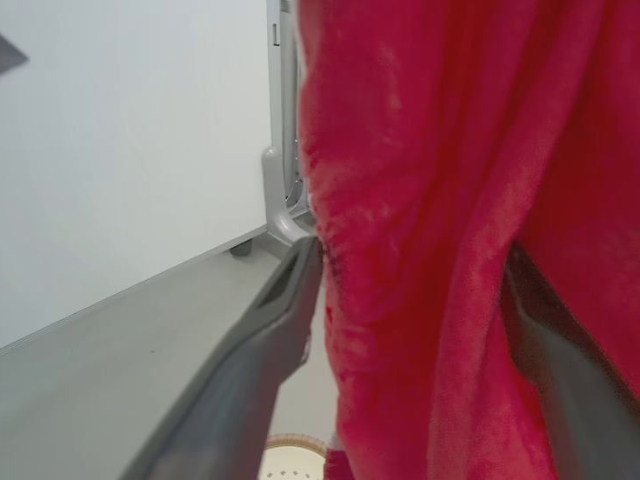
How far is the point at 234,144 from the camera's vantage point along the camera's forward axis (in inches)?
30.05

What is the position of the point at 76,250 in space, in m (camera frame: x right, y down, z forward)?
(-0.336, 0.014, 0.654)

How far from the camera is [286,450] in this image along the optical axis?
0.458 m

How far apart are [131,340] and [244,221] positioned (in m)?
0.276

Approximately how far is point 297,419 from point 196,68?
1.763 feet

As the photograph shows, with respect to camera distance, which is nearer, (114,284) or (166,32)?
(166,32)

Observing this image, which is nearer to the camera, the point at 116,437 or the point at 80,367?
the point at 116,437

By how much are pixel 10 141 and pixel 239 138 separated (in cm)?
32.0

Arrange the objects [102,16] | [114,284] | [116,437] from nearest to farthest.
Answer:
[102,16] → [116,437] → [114,284]

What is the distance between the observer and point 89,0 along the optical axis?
0.524 metres

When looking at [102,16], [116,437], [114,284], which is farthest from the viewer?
[114,284]

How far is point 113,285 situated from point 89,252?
0.249ft

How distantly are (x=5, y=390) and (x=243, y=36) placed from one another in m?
0.636

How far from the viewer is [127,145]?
0.638 meters

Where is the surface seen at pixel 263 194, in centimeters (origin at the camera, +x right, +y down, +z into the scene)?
(-10.8, -9.0, 86.3)

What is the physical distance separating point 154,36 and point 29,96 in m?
0.167

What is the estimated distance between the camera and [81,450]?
62.1 centimetres

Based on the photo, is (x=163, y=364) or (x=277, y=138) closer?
(x=163, y=364)

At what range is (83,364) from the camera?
0.737 meters

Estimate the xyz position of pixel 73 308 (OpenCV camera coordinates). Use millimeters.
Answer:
(-358, 99, 693)

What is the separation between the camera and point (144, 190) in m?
0.687

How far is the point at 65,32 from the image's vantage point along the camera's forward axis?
20.60 inches

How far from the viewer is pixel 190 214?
0.766m
